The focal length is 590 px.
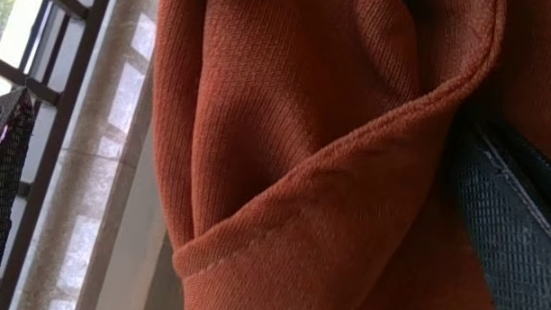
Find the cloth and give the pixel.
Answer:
[330,71]

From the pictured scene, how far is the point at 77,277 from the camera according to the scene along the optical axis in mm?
823

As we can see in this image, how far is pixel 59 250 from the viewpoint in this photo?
81.2 cm

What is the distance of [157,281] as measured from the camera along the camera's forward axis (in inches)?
34.23

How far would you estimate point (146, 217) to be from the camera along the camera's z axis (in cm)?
84.8

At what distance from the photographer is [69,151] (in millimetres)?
820

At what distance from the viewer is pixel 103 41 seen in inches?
33.35

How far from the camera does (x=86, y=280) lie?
0.81m

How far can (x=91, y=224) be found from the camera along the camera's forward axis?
83.2 cm
